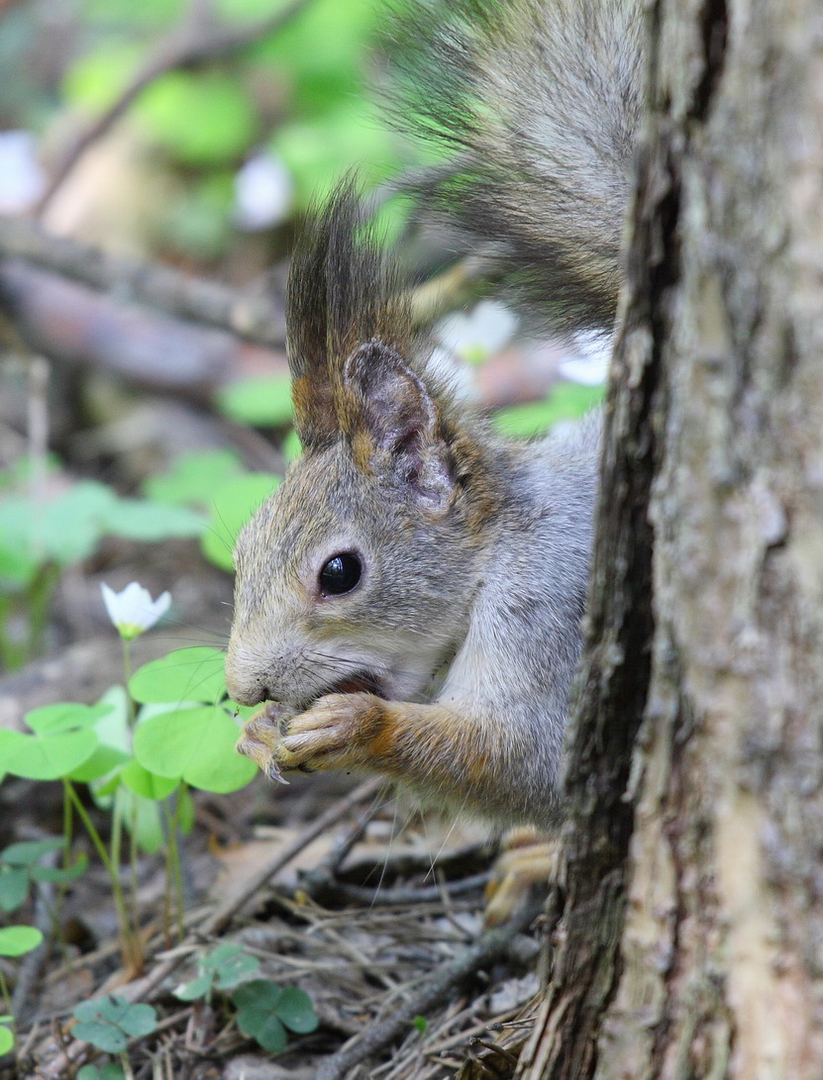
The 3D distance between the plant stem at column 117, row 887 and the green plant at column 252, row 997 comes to 33 millimetres.
